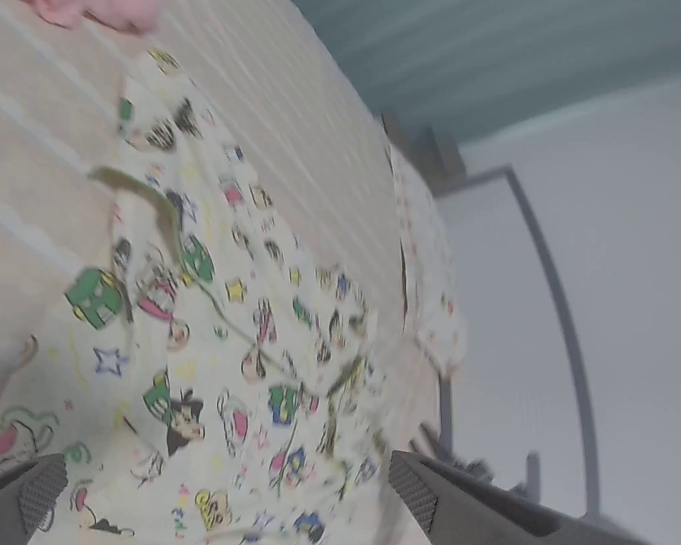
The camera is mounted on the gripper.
From the lens, pixel <148, 443> is about 19.9 cm away.
In the comparison between pixel <238, 207> and pixel <411, 306>, the closer to the camera is pixel <238, 207>.
In the depth comparison of pixel <22, 201> and pixel <55, 137>, the closer one is pixel <22, 201>.
By my estimate, pixel <234, 336> is 30.7 cm from the camera.
The camera depth at pixel <234, 261> is 33.7 cm.
As the crow flies, pixel <234, 336> to pixel <234, 261> is 7.9 cm.
